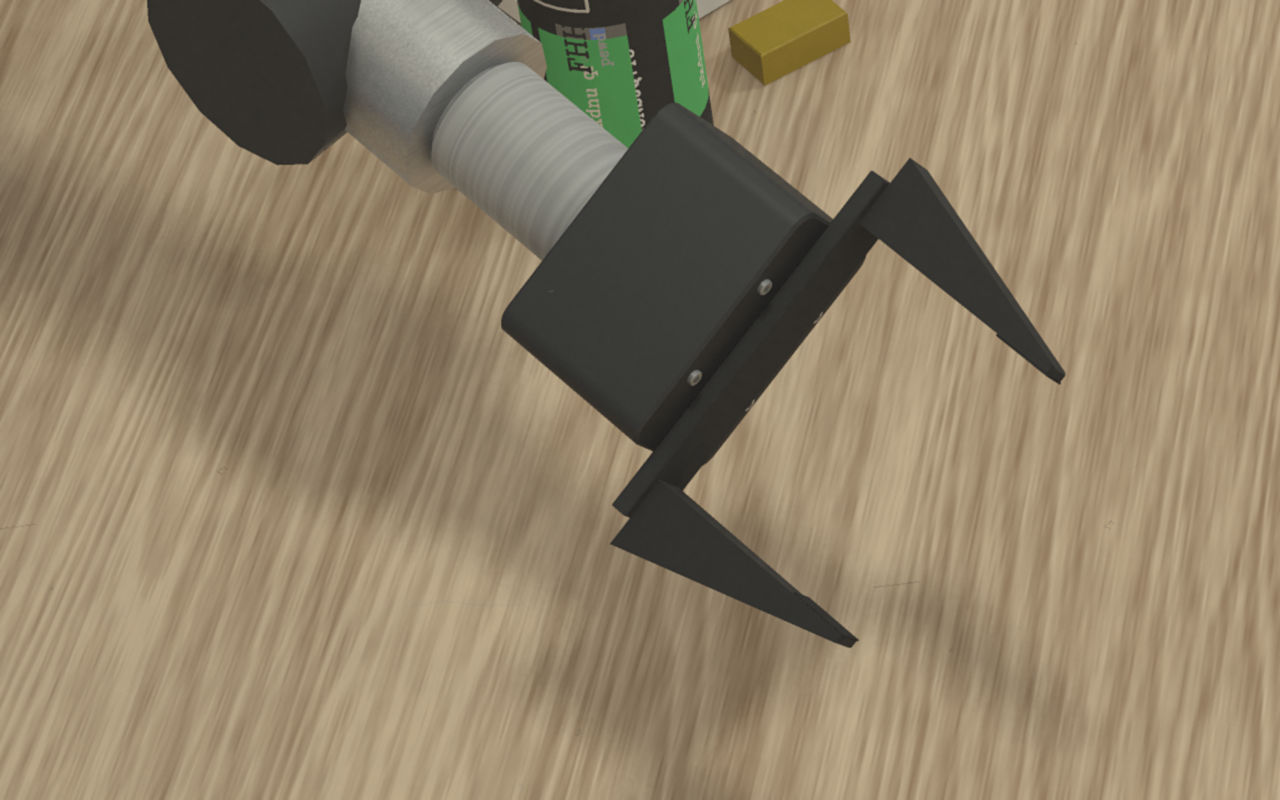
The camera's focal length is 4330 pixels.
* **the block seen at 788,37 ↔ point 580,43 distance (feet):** 0.4
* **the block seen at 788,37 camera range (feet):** 5.5
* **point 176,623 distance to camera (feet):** 5.0
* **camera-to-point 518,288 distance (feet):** 5.3
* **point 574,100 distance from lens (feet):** 5.3
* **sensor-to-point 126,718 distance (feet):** 4.9
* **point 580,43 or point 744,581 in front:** point 744,581
